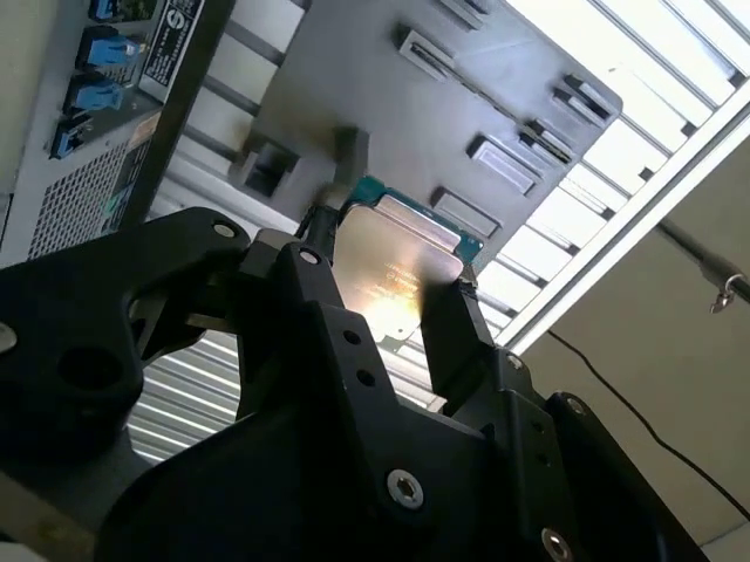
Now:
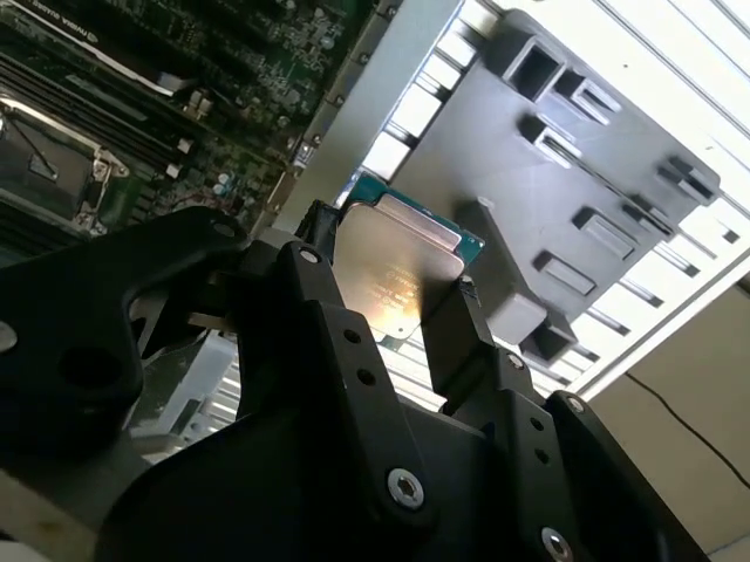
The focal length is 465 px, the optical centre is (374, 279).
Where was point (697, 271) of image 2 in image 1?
[613, 213]
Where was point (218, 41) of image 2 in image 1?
out of view
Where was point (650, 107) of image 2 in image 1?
[539, 18]
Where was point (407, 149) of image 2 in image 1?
[274, 67]
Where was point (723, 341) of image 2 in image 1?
[705, 330]
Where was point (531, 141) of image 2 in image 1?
[399, 49]
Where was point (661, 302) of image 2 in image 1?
[578, 250]
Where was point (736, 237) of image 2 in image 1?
[651, 173]
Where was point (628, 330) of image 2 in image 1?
[546, 282]
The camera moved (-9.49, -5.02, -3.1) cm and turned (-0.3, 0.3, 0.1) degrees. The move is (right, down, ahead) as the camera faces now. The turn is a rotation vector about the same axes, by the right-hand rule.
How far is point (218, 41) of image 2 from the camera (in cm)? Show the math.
Match in image 1: out of view, so can't triangulate
Depth ≈ 28.8 cm
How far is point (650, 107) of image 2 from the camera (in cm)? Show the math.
Match in image 1: (539, 18)
Lens distortion: small
Without the rotation = (539, 18) rotated by (0.3, -0.3, -0.1) degrees = (536, 15)
Shift in x = 536 − 650 = -114 px
Pixels from centre = 536 − 374 = 162 px
Depth = (focal length × move right − pixels from centre × move ahead) ÷ shift = (465 × (-9.49) − 162 × (-3.1)) ÷ (-114) = (-4412.85 − (-502.2)) ÷ (-114) = -3910.65 ÷ (-114) = 34.3 cm
